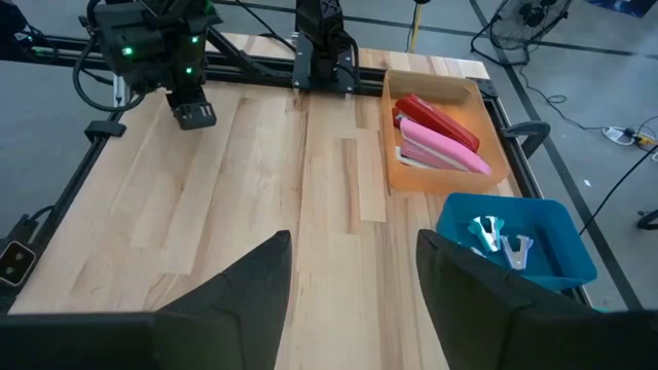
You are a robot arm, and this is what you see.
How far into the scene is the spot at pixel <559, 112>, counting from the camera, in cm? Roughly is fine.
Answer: 220 centimeters
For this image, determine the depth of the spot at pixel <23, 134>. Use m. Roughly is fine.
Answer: 1.64 meters
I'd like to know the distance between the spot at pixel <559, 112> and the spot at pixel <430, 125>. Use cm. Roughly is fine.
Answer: 213 centimeters
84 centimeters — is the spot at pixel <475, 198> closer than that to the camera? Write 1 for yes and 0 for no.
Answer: 1
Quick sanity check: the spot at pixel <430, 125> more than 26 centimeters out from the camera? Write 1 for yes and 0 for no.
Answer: 1
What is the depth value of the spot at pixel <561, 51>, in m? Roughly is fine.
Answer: 2.73 meters
